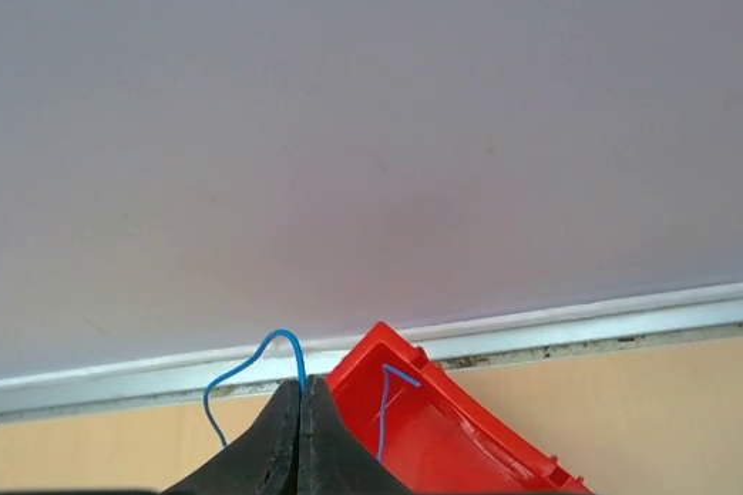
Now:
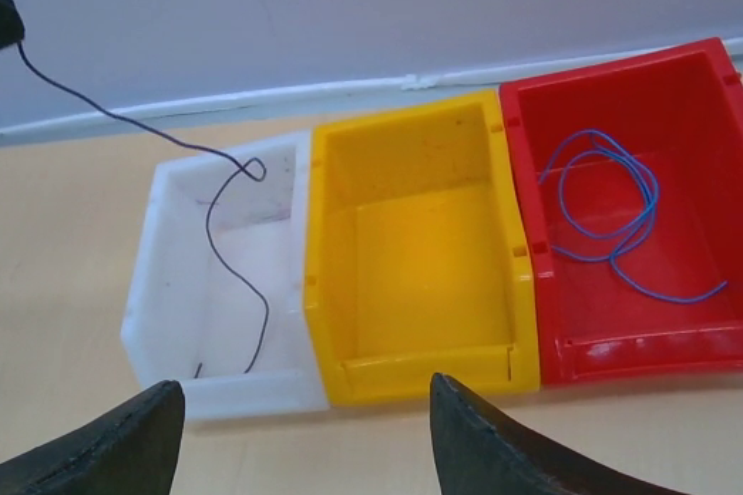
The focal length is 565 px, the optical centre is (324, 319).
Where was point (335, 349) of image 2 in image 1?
out of view
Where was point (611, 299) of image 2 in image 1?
out of view
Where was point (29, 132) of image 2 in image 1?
out of view
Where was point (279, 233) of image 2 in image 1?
out of view
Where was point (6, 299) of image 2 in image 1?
out of view
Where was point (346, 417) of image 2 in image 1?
out of view
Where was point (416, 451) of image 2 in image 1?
out of view
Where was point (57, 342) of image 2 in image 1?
out of view
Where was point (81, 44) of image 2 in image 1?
out of view
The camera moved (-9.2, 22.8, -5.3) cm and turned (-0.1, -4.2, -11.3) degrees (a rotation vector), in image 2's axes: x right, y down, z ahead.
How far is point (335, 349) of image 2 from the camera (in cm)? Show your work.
In image 1: out of view, so can't triangulate
Depth ~ 32.3 cm
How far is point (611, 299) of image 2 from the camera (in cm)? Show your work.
In image 1: out of view, so can't triangulate
Depth ~ 33.7 cm
